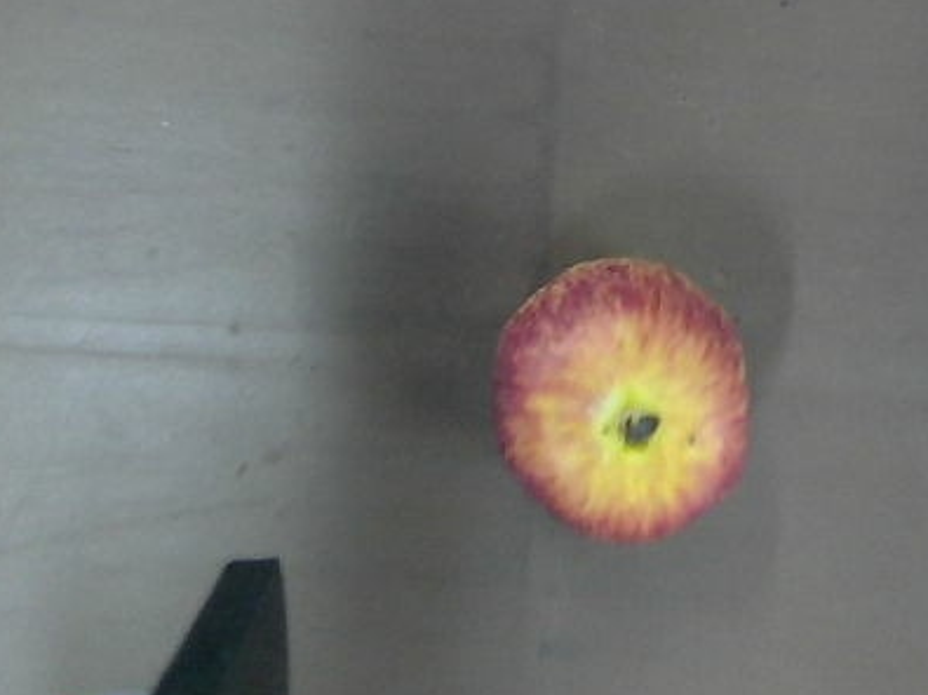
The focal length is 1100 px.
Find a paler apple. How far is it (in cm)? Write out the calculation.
Pixel: (621, 381)
Opposite edges: (621, 259), (621, 538)
Apparent size = 538 - 259 = 279 px
Physical size ~ 6.8 cm
Distance from the camera = focal length * physical size / apparent size = 1100 * 6.8 / 279 = 26.8 cm
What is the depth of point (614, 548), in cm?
33.1
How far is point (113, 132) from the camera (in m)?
0.309
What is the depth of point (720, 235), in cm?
31.7
